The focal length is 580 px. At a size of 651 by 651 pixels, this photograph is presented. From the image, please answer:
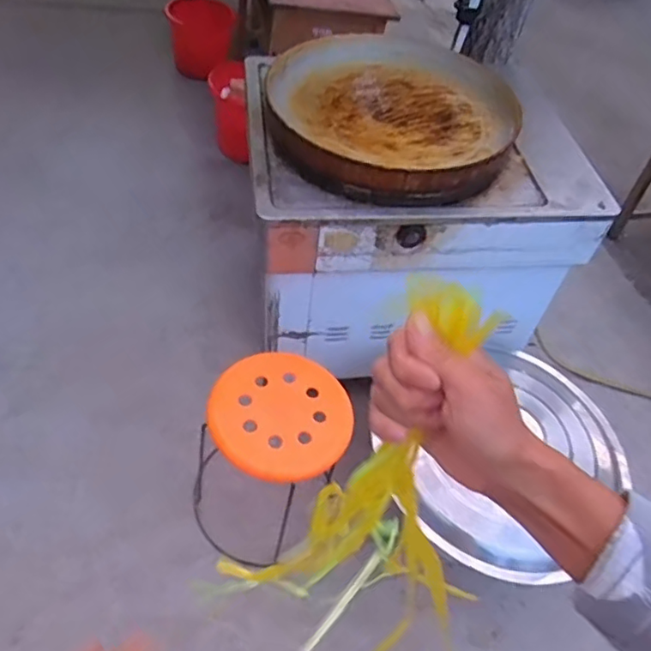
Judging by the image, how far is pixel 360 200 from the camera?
1162 mm

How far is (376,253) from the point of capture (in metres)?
1.187

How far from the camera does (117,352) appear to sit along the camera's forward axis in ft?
5.221

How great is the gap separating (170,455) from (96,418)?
0.220m

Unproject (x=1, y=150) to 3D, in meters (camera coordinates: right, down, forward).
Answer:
(-1.335, -0.721, 2.383)

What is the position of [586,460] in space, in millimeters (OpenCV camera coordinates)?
(570, 294, 1283)

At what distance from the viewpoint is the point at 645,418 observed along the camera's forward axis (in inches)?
80.25

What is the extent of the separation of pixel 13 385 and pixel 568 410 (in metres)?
1.369

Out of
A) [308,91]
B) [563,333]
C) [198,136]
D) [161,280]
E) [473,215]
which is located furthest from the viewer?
[198,136]

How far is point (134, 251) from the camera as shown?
1.719 m

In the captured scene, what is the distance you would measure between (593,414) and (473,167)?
655 mm

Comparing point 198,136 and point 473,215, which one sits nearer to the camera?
point 473,215

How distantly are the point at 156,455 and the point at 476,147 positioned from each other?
1.056 metres

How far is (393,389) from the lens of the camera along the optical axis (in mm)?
368

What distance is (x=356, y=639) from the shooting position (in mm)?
1259

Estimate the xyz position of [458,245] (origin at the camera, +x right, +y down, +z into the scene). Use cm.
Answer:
(27.6, -16.6, 121.2)

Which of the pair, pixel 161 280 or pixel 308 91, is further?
pixel 161 280

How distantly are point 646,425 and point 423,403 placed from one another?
199.2 centimetres

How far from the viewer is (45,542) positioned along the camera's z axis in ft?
4.424

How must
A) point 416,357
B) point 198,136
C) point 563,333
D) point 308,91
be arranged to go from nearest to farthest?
point 416,357
point 308,91
point 563,333
point 198,136

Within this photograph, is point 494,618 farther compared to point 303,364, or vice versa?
point 494,618

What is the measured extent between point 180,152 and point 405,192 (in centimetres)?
163.0

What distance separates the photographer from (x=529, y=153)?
131.9 centimetres
